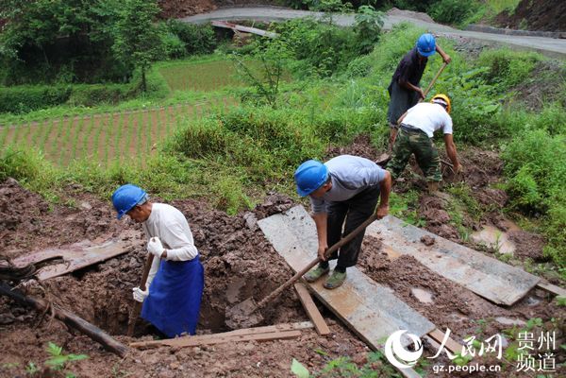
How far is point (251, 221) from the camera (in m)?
5.160
